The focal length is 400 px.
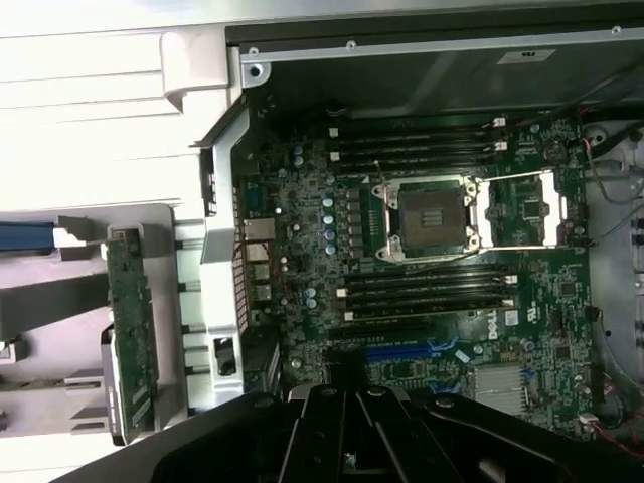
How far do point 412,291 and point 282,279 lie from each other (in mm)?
116

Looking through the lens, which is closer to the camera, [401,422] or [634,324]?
[401,422]

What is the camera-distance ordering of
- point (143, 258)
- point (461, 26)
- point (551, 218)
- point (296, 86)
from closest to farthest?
point (461, 26)
point (296, 86)
point (551, 218)
point (143, 258)

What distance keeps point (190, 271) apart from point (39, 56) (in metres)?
0.245

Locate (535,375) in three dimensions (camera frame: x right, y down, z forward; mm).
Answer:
(196, 118, 359)

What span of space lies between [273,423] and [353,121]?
0.298 m

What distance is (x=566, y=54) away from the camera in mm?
243

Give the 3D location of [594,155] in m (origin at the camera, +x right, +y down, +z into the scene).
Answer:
(0.256, -0.085, 0.367)

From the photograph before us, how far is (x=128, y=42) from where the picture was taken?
1.197 ft

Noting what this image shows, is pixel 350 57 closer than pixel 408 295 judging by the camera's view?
Yes

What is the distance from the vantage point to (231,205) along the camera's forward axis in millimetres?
217

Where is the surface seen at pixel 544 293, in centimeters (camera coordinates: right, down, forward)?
(20.3, 4.3, 35.7)

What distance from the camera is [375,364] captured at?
35.7 cm

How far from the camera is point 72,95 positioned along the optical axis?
1.202 ft

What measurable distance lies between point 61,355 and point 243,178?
238 mm

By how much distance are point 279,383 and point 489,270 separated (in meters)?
0.210

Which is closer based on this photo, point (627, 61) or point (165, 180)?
point (627, 61)

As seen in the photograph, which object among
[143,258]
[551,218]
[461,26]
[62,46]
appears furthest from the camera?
[62,46]

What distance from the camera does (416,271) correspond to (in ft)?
1.159

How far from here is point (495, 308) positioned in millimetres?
326

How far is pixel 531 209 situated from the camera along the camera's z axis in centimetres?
35.5

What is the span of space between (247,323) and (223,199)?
0.132 m

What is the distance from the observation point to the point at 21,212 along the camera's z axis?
0.366 meters
